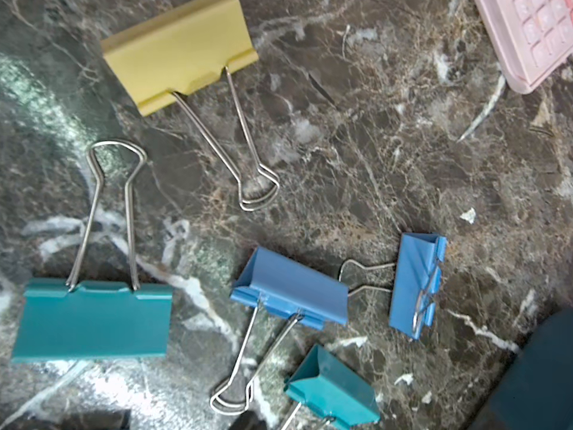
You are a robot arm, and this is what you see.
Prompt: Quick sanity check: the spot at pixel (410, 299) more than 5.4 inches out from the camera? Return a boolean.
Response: true

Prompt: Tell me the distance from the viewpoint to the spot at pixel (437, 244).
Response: 8.0 inches from the camera.

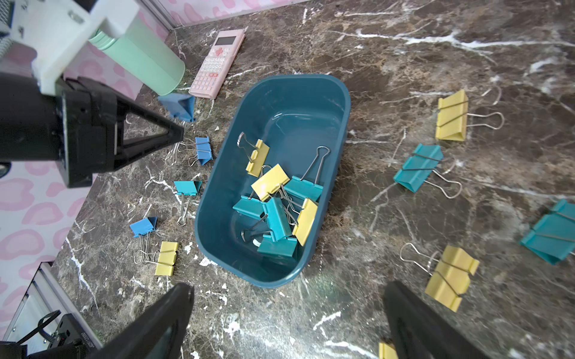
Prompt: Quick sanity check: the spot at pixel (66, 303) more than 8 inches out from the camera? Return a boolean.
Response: true

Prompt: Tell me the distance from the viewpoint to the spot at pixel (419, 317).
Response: 2.8 inches from the camera.

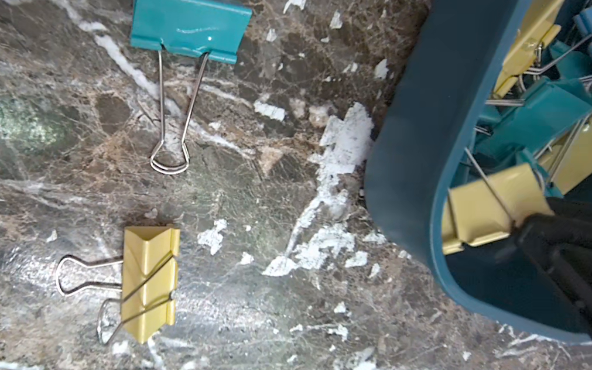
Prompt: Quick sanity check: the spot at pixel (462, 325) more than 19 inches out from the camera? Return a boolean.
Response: false

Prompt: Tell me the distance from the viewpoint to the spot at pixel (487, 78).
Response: 6.9 inches from the camera.

